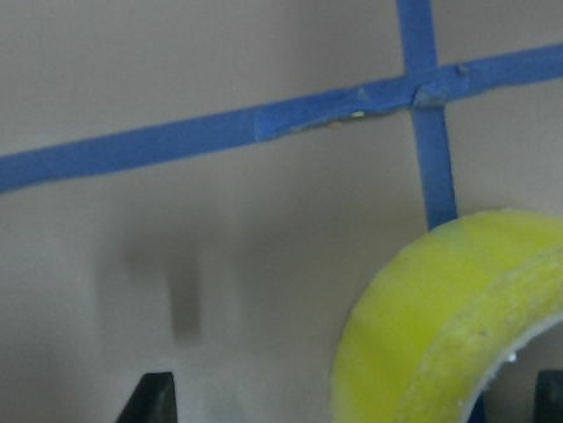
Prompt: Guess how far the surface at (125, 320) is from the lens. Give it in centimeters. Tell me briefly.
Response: The estimated depth of the surface at (125, 320) from the camera is 16.5 cm.

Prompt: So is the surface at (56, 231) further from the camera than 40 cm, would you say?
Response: Nope

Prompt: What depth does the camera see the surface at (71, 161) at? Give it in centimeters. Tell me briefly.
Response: The estimated depth of the surface at (71, 161) from the camera is 15.8 cm.

